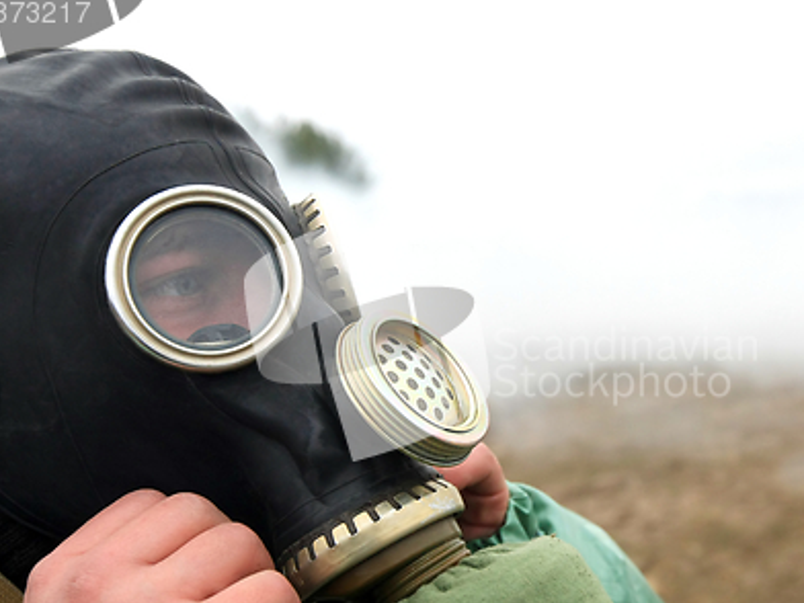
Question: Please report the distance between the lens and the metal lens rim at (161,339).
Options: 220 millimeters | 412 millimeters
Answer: 412 millimeters

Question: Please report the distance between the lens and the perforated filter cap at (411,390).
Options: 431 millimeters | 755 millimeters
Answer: 431 millimeters

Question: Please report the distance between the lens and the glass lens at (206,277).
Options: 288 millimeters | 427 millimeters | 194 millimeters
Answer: 427 millimeters

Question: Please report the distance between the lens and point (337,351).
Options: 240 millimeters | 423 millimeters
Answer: 423 millimeters

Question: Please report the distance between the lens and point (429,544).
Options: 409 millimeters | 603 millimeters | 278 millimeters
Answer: 409 millimeters

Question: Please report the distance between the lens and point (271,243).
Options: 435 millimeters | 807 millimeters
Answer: 435 millimeters

